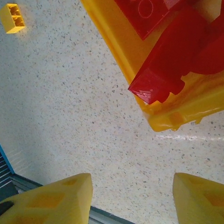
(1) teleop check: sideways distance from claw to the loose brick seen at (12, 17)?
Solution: 17.3 cm left
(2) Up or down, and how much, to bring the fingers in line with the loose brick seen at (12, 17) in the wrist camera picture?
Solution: 8.1 cm up
